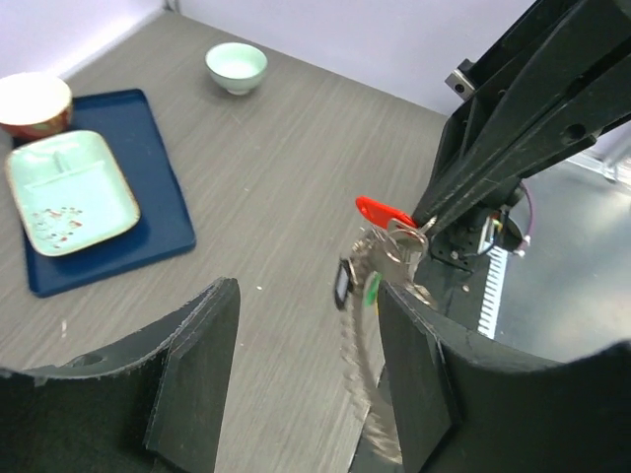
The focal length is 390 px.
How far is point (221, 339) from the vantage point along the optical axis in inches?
4.67

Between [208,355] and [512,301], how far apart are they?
1.829ft

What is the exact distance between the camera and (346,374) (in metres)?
0.473

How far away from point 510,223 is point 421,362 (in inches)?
24.60

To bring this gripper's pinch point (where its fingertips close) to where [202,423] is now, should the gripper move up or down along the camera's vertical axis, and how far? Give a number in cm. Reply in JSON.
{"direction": "down", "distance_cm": 2.9}

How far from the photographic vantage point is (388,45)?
756mm

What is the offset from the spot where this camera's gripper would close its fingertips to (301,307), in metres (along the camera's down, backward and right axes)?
(0.074, -0.364, -0.017)

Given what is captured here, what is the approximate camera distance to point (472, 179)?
0.186m

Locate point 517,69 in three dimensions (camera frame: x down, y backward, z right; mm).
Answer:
(-82, -185, 97)

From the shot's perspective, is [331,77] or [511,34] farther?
[331,77]

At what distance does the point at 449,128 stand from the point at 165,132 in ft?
1.817

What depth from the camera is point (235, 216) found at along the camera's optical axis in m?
0.578

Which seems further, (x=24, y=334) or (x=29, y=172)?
(x=29, y=172)

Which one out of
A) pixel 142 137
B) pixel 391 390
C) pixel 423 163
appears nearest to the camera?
pixel 391 390

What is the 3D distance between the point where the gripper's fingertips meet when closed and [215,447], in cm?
6.2

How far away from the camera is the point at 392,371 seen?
0.122 metres

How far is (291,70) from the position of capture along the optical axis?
2.597 ft

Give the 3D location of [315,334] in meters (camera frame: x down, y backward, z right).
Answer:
(0.123, -0.496, -0.002)

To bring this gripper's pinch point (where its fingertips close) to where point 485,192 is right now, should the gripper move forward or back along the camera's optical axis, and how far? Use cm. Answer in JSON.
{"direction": "forward", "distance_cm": 3.7}

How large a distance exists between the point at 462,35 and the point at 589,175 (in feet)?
1.179

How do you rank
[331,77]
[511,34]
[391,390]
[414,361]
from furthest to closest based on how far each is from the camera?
[331,77] > [511,34] > [391,390] > [414,361]

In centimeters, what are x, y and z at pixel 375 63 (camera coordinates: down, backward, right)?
(-36.1, -79.4, 12.1)

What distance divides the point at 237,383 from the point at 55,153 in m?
0.440

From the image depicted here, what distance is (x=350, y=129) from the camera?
0.717m

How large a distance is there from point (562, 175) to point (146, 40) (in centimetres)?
86.5

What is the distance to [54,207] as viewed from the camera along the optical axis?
1.749 ft
